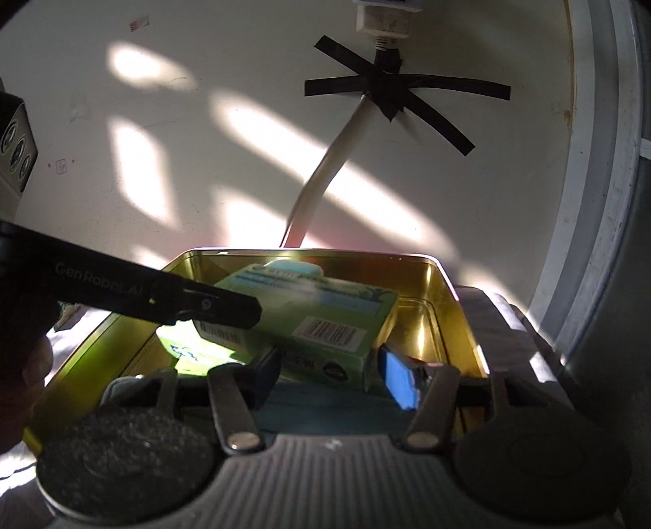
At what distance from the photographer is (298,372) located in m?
0.142

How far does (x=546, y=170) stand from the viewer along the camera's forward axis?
303mm

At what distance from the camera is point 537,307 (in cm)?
38.8

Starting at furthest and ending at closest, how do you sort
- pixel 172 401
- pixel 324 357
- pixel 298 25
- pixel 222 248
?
pixel 222 248 → pixel 298 25 → pixel 324 357 → pixel 172 401

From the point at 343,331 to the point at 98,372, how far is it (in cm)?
23.1

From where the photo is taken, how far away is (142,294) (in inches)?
4.15

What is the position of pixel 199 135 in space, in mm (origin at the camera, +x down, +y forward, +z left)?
(-175, 310, 161)

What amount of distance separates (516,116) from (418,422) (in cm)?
37.0

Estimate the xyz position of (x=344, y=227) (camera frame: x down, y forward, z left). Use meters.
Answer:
(-0.064, 0.365, -0.013)

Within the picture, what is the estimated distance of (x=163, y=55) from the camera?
0.828 ft

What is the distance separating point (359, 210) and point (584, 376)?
408mm

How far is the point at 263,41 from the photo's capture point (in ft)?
0.828

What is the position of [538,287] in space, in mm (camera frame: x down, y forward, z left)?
(11, 384, -313)

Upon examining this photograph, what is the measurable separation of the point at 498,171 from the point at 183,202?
402 mm

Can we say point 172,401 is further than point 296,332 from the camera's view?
No

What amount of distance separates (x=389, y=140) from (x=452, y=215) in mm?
119

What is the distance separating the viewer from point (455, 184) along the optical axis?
0.327m

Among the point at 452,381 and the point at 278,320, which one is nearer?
the point at 452,381

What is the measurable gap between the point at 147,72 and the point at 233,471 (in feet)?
1.406

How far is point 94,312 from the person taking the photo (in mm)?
342

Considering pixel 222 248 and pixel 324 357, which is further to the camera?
pixel 222 248

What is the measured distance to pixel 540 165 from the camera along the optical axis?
30.1 cm

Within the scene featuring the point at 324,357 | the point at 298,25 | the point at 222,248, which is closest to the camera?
the point at 324,357
